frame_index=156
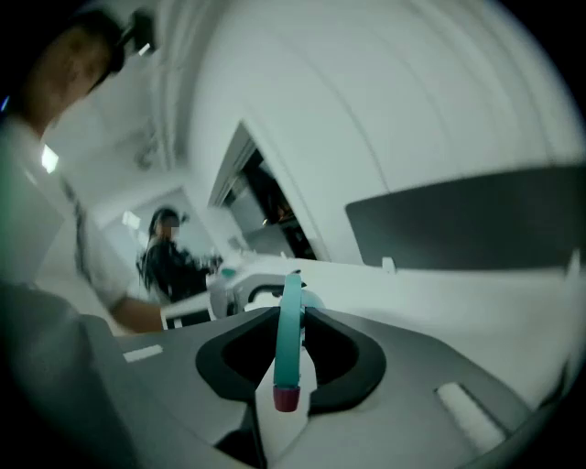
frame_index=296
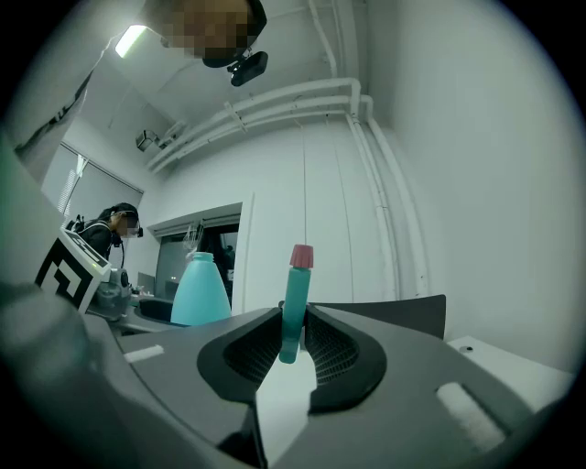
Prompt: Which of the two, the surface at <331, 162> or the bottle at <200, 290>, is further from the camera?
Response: The surface at <331, 162>.

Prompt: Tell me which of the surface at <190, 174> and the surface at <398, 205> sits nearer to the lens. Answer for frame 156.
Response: The surface at <398, 205>.

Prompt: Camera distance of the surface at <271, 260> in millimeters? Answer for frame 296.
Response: Around 979 millimeters.

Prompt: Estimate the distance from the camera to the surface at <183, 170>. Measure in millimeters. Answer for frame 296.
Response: Around 1797 millimeters.

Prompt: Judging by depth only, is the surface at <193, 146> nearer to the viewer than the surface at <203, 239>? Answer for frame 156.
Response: Yes.

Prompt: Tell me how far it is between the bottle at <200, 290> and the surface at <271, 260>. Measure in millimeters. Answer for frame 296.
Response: Around 862 millimeters.

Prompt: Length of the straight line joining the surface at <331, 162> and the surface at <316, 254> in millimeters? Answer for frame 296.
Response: Around 794 millimeters.

